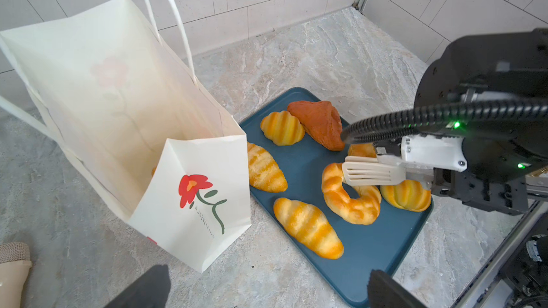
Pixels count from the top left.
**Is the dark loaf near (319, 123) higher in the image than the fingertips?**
yes

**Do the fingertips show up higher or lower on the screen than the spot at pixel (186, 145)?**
lower

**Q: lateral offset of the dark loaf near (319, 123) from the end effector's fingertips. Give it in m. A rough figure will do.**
right by 0.11 meters

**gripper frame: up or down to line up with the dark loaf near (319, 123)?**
down

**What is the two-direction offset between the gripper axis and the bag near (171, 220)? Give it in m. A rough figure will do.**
left by 0.08 meters / down by 0.05 meters

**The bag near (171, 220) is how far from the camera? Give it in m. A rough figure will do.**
0.19 meters

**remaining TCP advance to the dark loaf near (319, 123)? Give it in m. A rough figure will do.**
0.36 meters

